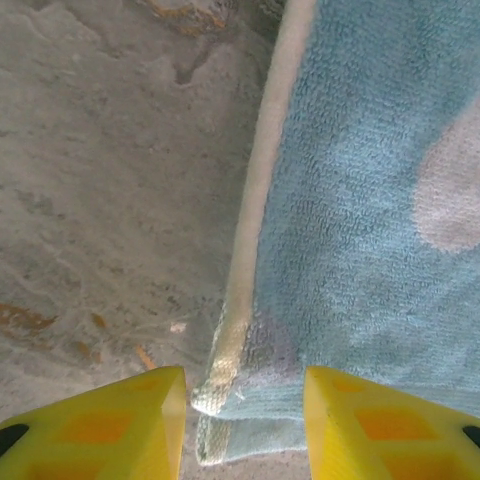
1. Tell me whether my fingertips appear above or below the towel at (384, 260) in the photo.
Below
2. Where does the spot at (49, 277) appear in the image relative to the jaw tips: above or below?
Above
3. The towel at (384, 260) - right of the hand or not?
Yes
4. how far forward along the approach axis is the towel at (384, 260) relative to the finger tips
0.030 metres
